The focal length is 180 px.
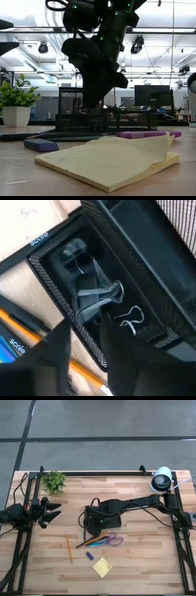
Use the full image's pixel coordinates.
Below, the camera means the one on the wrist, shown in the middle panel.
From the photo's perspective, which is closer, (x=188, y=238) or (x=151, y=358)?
(x=151, y=358)

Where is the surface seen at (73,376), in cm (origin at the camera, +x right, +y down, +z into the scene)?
(-2.5, 8.1, 18.0)

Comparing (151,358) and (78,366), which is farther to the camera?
(78,366)

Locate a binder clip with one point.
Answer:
(94,293)

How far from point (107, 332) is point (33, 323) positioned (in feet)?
0.333

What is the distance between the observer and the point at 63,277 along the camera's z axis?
0.164m

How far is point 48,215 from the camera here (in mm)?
162

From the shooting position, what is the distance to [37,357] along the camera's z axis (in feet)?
0.190

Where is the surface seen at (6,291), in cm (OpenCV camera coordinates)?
(-9.5, -0.6, 17.1)

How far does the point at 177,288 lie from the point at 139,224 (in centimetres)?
6.7

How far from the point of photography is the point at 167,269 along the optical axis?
0.554 feet

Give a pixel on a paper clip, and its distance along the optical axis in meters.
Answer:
(130, 317), 0.167 meters

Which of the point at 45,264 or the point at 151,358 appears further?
the point at 45,264

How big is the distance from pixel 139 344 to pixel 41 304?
4.81 inches

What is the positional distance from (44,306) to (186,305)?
0.132m

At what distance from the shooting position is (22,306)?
17.1cm

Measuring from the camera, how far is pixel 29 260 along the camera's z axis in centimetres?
16.1

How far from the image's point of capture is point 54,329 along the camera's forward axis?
85mm

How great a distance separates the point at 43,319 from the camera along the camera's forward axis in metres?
0.173
